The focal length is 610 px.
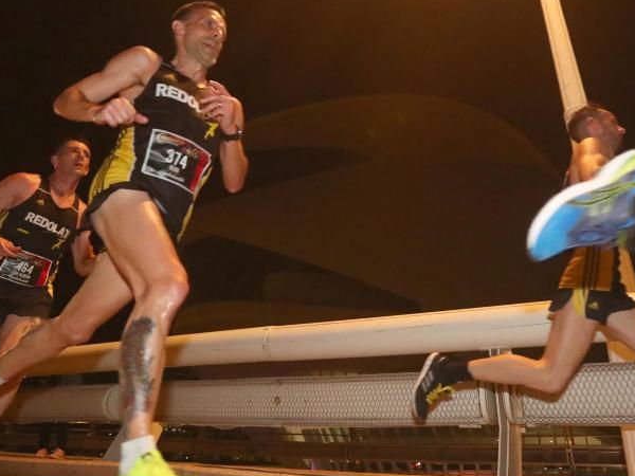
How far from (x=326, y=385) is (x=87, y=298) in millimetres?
1552

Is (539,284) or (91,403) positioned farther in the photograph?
(539,284)

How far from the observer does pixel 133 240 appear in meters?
2.55

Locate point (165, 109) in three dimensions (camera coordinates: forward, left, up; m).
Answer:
(2.91, 0.68, 0.58)

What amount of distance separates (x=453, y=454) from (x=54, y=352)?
4.15 meters

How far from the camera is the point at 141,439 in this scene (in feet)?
6.95

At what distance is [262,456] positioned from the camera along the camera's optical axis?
7.78m

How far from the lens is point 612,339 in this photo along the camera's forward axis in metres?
3.16

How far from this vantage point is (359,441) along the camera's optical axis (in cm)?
630

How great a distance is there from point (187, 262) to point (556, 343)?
21.9 meters

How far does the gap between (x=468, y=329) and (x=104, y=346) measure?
3.02 m

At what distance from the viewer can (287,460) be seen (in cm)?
929

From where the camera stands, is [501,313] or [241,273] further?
[241,273]

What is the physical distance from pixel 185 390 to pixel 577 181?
10.2 ft

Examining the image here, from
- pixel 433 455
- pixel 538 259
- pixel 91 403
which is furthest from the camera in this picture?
pixel 433 455

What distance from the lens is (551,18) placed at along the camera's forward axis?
16.3 feet

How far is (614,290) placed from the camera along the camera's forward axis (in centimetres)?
287

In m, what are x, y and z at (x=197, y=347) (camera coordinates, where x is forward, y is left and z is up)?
(4.34, 0.82, -0.76)

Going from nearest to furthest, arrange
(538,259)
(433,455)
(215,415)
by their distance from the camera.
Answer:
(538,259)
(215,415)
(433,455)

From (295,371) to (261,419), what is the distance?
18470 mm

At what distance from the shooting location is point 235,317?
24.7 m

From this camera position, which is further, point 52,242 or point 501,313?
point 52,242

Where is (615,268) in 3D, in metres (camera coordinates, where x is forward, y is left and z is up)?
(2.96, -1.50, -0.15)
